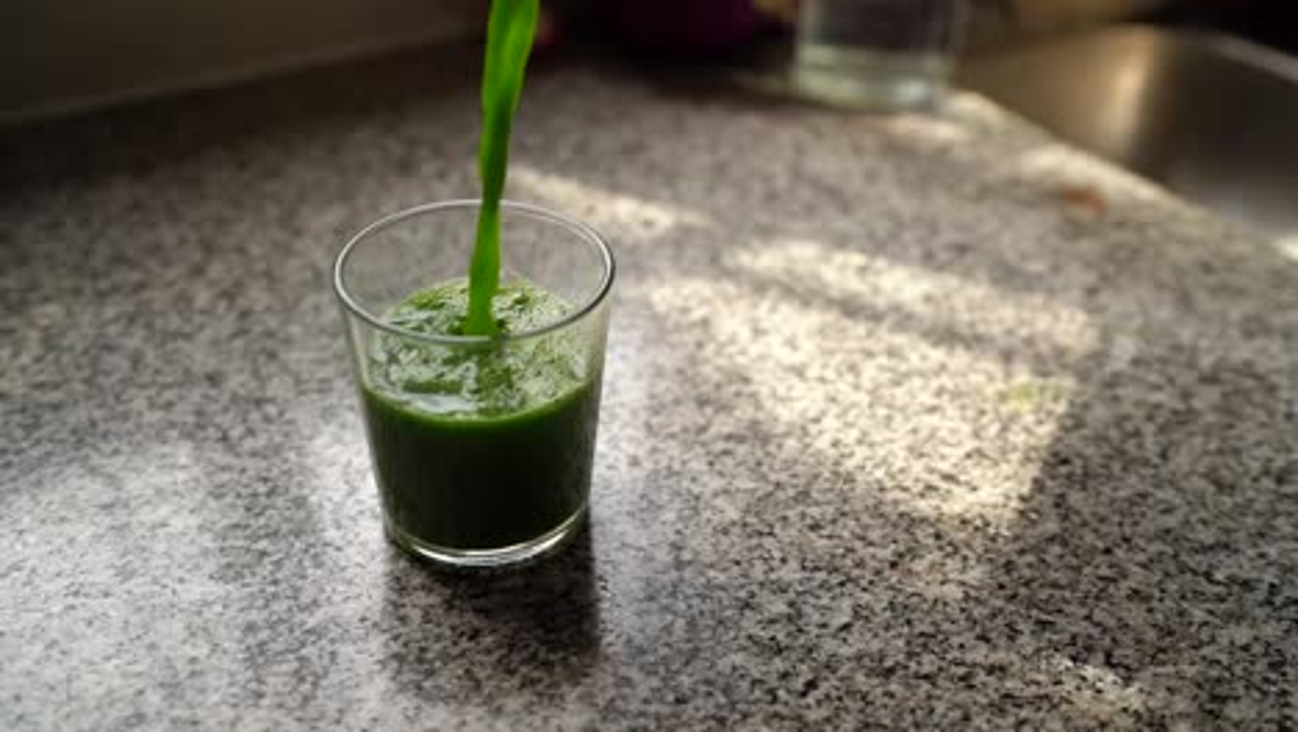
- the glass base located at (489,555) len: 6 cm
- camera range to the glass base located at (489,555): 55 cm
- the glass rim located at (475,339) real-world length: 8 cm
